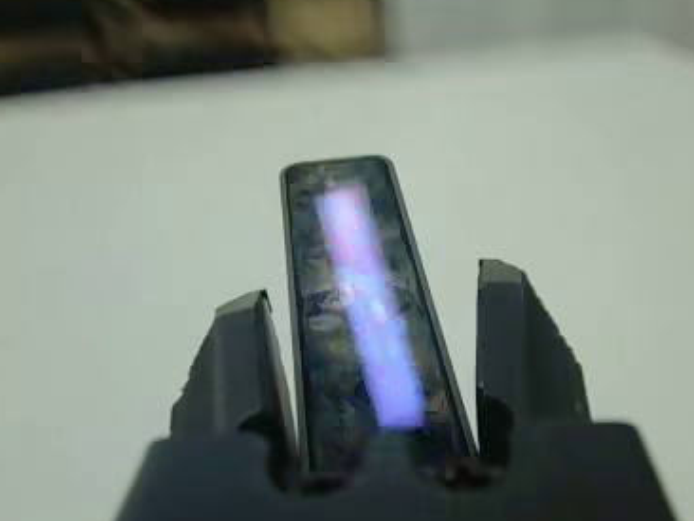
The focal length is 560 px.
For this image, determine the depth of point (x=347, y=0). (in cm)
approximately 270.6 cm
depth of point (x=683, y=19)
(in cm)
approximately 231.0 cm
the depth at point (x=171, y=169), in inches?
approximately 16.6 in
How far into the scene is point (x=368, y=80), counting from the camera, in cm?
approximately 62.1 cm
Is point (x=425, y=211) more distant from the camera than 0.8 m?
nope
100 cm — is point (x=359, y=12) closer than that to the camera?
nope
